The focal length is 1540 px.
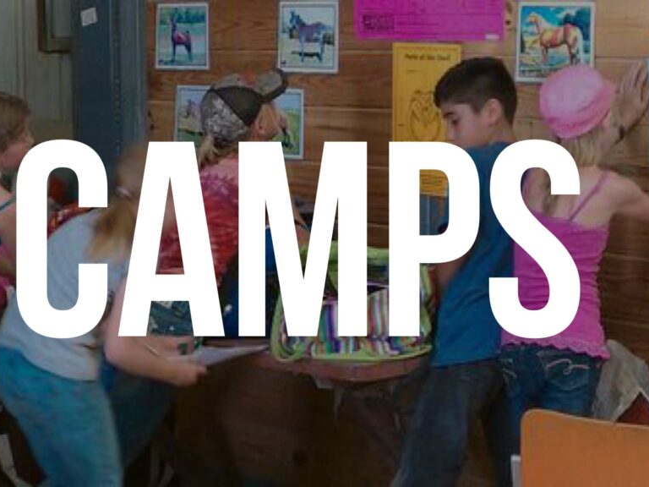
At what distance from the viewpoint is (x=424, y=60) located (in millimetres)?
4376

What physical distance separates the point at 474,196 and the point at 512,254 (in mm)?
174

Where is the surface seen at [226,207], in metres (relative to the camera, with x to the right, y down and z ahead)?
(-0.27, -0.10, 4.21)

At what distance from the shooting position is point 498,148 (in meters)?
3.84

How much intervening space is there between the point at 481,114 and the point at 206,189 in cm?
81

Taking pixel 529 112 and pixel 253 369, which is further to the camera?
pixel 253 369

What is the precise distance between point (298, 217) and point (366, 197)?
16.2 inches

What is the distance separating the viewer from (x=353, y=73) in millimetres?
4580

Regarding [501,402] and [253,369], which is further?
[253,369]

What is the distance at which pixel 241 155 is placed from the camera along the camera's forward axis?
4278 millimetres

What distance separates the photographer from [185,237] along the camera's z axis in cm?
413

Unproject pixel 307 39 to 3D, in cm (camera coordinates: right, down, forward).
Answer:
(-5, -62, 468)

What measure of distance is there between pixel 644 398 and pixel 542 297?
396mm

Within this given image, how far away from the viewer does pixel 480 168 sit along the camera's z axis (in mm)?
3839

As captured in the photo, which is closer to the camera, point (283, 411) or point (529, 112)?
point (529, 112)

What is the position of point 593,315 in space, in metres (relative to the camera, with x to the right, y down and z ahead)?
(0.65, 0.18, 3.74)

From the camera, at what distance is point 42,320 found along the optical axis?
3.60 metres

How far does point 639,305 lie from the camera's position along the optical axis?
4030 millimetres

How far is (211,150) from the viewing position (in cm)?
426

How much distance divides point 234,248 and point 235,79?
0.53 meters

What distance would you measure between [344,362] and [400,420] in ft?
1.15
